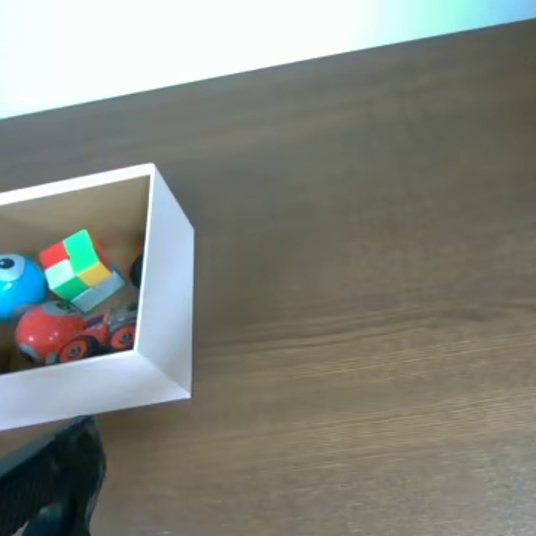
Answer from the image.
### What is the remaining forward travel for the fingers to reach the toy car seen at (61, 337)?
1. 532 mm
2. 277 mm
2. 277 mm

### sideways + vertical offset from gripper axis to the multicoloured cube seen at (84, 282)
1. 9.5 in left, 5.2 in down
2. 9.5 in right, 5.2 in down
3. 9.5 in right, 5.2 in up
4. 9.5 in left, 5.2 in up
1. 9.5 in left, 5.2 in down

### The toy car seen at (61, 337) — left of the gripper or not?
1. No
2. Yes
2. Yes

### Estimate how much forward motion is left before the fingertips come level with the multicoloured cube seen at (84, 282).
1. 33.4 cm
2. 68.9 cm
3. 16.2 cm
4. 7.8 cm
1. 33.4 cm

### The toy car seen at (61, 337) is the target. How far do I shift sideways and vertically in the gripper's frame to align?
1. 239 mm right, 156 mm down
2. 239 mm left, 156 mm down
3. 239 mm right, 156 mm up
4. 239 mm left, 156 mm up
2. 239 mm left, 156 mm down

